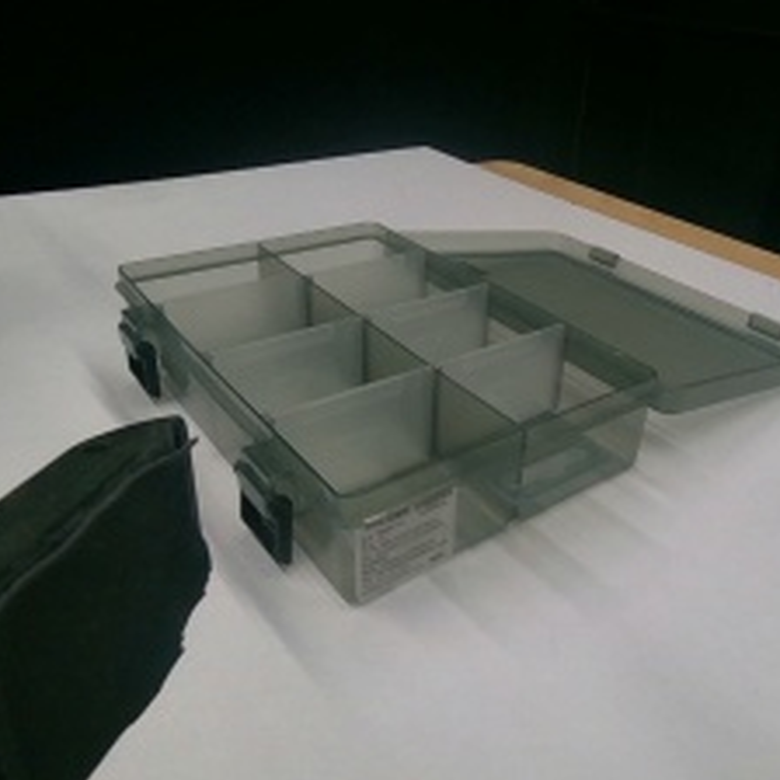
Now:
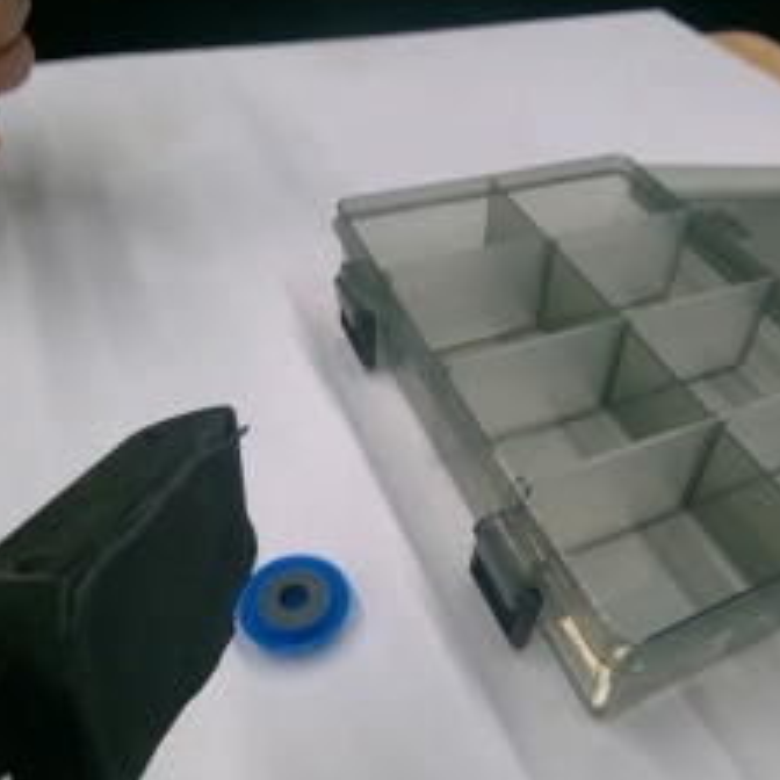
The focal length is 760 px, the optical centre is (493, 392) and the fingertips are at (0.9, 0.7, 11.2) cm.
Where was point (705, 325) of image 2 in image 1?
[441, 323]
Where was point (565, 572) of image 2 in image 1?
[305, 465]
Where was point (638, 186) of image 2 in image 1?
[389, 243]
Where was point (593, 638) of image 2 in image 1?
[328, 512]
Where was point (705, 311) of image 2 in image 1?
[435, 311]
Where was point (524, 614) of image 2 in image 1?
[277, 521]
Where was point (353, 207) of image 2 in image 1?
[134, 272]
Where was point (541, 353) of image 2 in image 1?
[294, 344]
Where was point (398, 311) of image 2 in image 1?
[171, 333]
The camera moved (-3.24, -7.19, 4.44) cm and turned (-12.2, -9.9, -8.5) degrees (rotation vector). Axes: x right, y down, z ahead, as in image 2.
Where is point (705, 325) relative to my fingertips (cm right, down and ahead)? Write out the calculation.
Match in image 1: (441, 323)
Lens distortion: small
Corrected for the turn = (441, 323) rotated by (12.2, 9.9, 8.5) degrees = (597, 156)
Parallax in y = 156 - 325 = -169 px
Pixels from centre = 156 - 392 = -236 px
Depth = (focal length * move down - pixels from centre * move ahead) / parallax = (760 * (-7.19) - (-236) * 4.44) / (-169) = (-5464.4 - (-1047.84)) / (-169) = -4416.56 / (-169) = 26.1 cm
Right of the camera = (x - centre x) * depth / focal length = (705 - 493) * 26.1 / 760 = 7.3 cm
Down from the camera = (y - centre y) * depth / focal length = (325 - 392) * 26.1 / 760 = -2.3 cm
Offset = (right, down, depth) - fingertips = (7.3, -2.3, 26.1) - (0.9, 0.7, 11.2) = (6.4, -3.0, 14.9) cm
Would the fingertips close on that exact spot? no
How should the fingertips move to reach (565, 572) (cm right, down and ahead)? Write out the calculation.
Match in image 1: (305, 465)
Lens distortion: small
Corrected for the turn = (305, 465) rotated by (12.2, 9.9, 8.5) degrees = (443, 285)
Parallax in y = 285 - 572 = -287 px
Pixels from centre = 285 - 392 = -107 px
Depth = (focal length * move down - pixels from centre * move ahead) / parallax = (760 * (-7.19) - (-107) * 4.44) / (-287) = (-5464.4 - (-475.08)) / (-287) = -4989.32 / (-287) = 17.4 cm
Right of the camera = (x - centre x) * depth / focal length = (565 - 493) * 17.4 / 760 = 1.6 cm
Down from the camera = (y - centre y) * depth / focal length = (572 - 392) * 17.4 / 760 = 4.1 cm
Offset = (right, down, depth) - fingertips = (1.6, 4.1, 17.4) - (0.9, 0.7, 11.2) = (0.7, 3.4, 6.2) cm
Would the fingertips close on that exact spot? no
